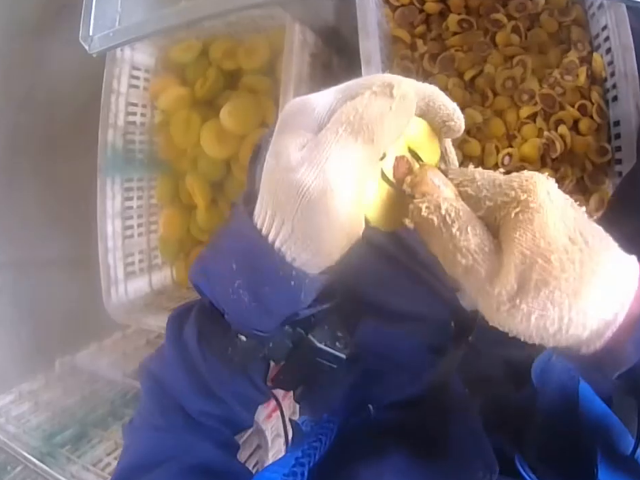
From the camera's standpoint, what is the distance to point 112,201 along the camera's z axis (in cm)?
68.6

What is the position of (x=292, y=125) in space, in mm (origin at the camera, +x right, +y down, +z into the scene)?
(-14, -59, 209)

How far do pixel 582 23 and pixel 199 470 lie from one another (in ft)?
2.40

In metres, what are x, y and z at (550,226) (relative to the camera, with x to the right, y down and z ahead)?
(0.110, -0.008, 0.179)

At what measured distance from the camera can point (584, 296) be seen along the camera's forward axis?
175mm

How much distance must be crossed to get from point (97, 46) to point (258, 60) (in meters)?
0.30

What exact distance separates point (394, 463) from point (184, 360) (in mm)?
161

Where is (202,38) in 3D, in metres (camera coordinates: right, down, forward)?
(-0.212, -0.364, 0.672)

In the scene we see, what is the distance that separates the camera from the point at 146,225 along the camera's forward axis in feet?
2.58

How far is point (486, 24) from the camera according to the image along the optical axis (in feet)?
1.77

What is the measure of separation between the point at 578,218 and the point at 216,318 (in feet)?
0.73

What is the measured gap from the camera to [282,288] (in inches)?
9.24

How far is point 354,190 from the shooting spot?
0.632 ft

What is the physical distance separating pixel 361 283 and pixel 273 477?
0.653 ft

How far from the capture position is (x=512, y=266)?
0.18 metres

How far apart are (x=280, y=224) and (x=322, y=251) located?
26 millimetres

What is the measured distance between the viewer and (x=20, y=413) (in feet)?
1.76

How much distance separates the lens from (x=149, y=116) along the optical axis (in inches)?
29.34
